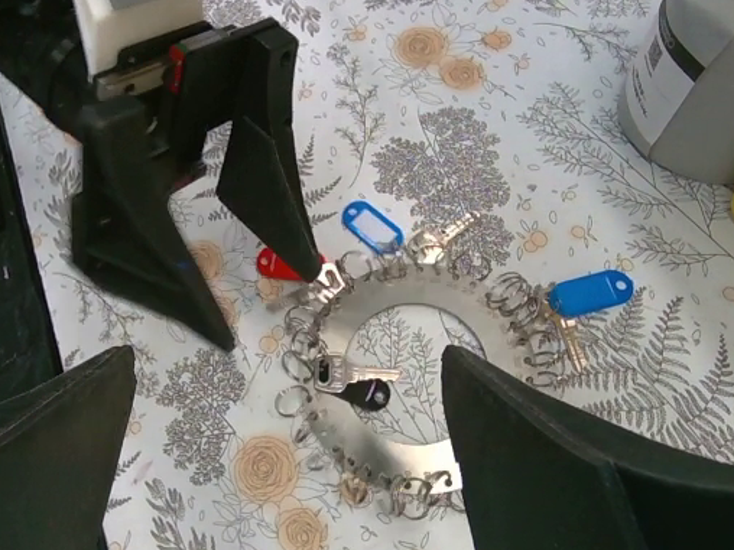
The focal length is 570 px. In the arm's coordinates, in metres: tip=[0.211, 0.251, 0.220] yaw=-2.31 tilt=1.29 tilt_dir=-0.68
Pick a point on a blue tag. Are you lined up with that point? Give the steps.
Blue tag: at (584, 295)
Going straight down, the gripper lands at: (358, 455)
Gap right in the image ≈ 0.139 m
Gap up in the image ≈ 0.086 m
Image right, in the arm's axes = (cos(yaw), sin(yaw)) = (cos(-2.31), sin(-2.31)) = (-0.674, -0.739)
Image up, in the arm's axes = (-sin(yaw), cos(yaw)) = (0.739, -0.674)
Move = gap right * image right + gap up * image up = 0.139 * (-0.674, -0.739) + 0.086 * (0.739, -0.674) = (-0.030, -0.161) m
New position = tip + move = (0.211, 0.251) + (-0.030, -0.161) = (0.181, 0.090) m
Distance to move = sqrt((-0.030)^2 + (-0.161)^2) = 0.164 m
Lined up (within 0.02 m)? 0.164 >= 0.02, so no
